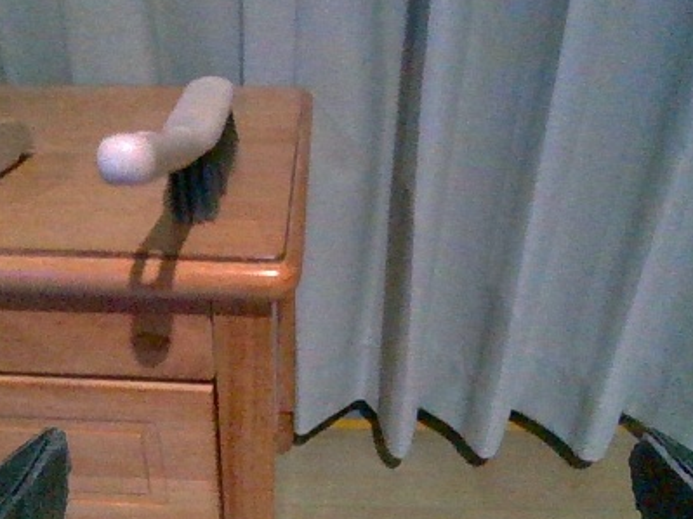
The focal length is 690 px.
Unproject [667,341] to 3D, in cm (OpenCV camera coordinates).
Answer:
(43.6, 11.3, 97.3)

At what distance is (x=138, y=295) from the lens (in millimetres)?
399

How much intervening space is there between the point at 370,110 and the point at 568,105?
20.6 cm

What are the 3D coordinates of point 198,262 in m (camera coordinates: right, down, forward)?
(-0.086, 0.002, 0.399)

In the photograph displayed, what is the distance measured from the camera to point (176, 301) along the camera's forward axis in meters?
0.411

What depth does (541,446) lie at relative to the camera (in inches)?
41.91

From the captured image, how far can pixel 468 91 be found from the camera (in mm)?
773

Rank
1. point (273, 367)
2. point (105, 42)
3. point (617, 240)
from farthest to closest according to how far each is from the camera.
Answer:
point (617, 240), point (105, 42), point (273, 367)

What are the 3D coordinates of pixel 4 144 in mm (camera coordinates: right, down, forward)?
(-246, -83, 482)

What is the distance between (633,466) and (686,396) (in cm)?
99.7

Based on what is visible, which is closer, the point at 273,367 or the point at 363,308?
the point at 273,367

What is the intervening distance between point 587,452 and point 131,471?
2.339 ft

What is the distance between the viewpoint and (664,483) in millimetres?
95

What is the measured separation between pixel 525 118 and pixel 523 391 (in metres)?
0.411

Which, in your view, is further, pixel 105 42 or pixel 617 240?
pixel 617 240

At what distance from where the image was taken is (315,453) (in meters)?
1.028

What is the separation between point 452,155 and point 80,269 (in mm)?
512

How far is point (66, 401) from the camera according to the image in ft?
1.458

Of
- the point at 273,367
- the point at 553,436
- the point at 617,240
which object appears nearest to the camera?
the point at 273,367

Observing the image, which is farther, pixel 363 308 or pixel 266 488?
pixel 363 308

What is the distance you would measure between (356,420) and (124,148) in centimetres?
84.0

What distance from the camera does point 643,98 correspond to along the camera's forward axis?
78.5 cm

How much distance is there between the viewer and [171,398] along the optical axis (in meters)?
0.448
